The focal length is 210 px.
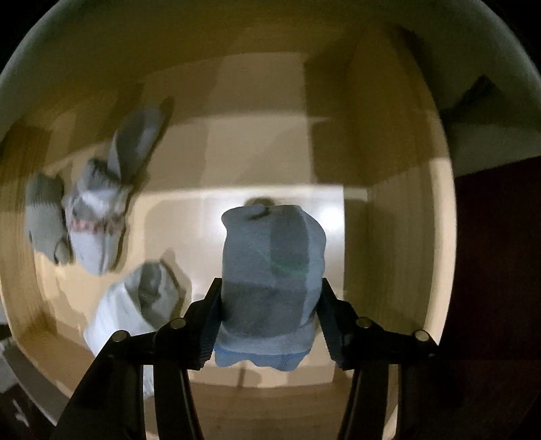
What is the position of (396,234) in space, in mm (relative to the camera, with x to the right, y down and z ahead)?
(73, 3, 106)

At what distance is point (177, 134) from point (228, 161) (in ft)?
0.158

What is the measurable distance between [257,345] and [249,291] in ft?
0.090

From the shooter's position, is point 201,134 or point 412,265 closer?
point 412,265

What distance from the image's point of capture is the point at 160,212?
0.444ft

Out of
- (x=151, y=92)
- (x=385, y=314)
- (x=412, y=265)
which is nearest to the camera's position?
(x=412, y=265)

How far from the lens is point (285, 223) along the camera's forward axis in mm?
84

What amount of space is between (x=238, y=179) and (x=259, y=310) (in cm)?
8.7

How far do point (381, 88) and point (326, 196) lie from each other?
0.085 meters

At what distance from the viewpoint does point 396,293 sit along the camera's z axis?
0.102 meters

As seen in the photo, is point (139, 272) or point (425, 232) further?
point (139, 272)

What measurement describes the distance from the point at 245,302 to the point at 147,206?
107mm

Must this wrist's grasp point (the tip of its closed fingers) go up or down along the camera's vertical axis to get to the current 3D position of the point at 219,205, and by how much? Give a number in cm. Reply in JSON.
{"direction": "up", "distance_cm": 5.2}

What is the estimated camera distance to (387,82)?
0.088m

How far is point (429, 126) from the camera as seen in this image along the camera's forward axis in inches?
2.65

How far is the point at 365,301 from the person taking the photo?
13.7 cm

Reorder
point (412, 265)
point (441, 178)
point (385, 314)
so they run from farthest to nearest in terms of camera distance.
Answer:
1. point (385, 314)
2. point (412, 265)
3. point (441, 178)

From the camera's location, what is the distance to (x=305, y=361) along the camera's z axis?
5.46 inches

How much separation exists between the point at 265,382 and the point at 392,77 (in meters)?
0.235

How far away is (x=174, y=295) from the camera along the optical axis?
0.130 metres

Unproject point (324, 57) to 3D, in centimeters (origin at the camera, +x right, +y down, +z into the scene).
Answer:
(4.4, -14.2, 12.5)

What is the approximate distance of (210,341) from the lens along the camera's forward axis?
74mm

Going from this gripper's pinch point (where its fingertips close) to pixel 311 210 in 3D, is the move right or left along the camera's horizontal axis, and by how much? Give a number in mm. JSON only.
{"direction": "right", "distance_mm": 25}

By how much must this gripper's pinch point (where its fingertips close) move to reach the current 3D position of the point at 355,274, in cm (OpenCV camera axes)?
(5.9, -0.5, 0.8)

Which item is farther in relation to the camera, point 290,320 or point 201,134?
point 201,134

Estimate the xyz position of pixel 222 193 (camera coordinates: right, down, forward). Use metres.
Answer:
(-0.032, -0.024, 0.135)

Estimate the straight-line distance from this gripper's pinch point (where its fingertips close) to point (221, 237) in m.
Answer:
0.047
